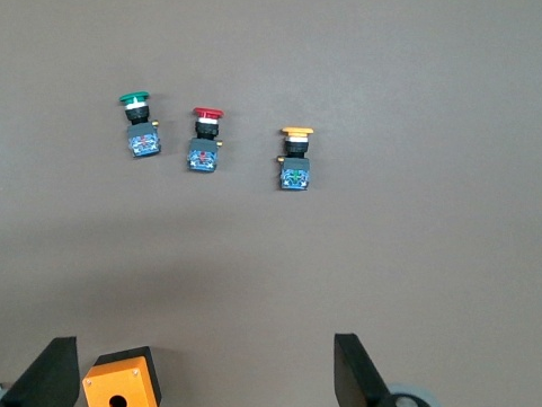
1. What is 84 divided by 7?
84 divided by 7 is 12.
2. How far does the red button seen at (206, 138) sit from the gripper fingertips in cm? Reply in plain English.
Straight-line range from the fingertips to the red button seen at (206, 138): 40.6 centimetres.
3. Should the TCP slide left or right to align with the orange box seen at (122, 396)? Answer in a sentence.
The orange box seen at (122, 396) lies to the gripper's left.
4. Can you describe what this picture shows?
Three small push-button-like parts with green, red and yellow tops lie on a plain grey surface, with dark gripper fingers and an orange block with a hole at the bottom edge.
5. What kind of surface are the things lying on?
A plain grey surface.
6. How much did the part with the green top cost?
Can't tell from the photo.
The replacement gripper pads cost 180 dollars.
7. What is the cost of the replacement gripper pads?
The replacement gripper pads cost 180 dollars.
